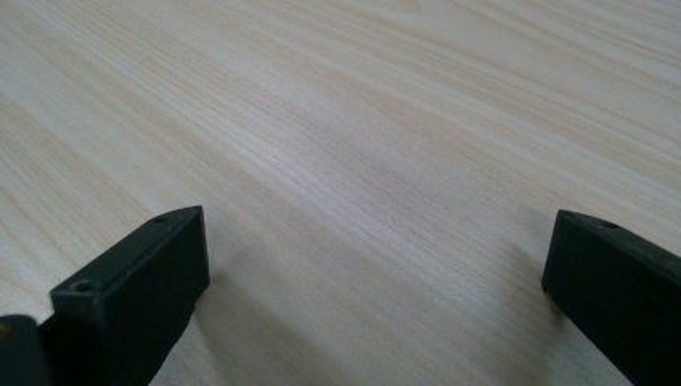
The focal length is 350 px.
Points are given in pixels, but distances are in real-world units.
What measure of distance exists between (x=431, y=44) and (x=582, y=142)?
67mm

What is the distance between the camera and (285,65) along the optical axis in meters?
0.14

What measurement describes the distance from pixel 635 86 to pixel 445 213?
0.309 ft

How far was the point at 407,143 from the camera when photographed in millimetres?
120

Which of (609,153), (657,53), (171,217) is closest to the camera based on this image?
(171,217)

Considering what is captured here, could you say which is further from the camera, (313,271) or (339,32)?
(339,32)

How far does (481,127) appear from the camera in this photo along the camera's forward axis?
0.12 meters

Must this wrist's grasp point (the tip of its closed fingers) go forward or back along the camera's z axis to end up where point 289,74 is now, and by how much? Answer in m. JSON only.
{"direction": "forward", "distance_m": 0.021}

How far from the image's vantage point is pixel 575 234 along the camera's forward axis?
7.5cm

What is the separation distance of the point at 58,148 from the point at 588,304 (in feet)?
0.53

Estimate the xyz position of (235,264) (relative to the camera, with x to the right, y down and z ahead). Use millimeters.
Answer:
(-30, 21, 102)

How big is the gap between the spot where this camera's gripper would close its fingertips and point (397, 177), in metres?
0.01

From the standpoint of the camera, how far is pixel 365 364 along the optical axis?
0.09m

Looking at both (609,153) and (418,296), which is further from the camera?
(609,153)

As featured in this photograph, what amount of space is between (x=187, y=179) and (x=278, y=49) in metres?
0.07

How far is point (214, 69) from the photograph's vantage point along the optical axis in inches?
5.31

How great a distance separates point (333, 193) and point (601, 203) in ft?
0.28

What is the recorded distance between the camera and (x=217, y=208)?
0.11m

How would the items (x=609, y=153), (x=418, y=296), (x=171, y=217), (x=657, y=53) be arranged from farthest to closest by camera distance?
(x=657, y=53) > (x=609, y=153) > (x=418, y=296) > (x=171, y=217)

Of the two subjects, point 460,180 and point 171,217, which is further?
point 460,180

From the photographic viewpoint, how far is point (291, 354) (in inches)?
3.59

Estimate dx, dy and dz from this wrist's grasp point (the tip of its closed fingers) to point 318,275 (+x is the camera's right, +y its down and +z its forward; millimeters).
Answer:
(-15, 17, -12)

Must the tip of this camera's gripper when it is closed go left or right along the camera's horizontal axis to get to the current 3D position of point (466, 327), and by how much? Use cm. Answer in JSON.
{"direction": "right", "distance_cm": 2.5}

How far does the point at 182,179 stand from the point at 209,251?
0.089ft

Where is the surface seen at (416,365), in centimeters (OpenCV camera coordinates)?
(2.0, 4.5, 9.0)

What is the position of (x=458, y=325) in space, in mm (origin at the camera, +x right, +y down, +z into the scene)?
(32, 36, 94)

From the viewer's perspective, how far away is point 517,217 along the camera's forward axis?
0.11 metres
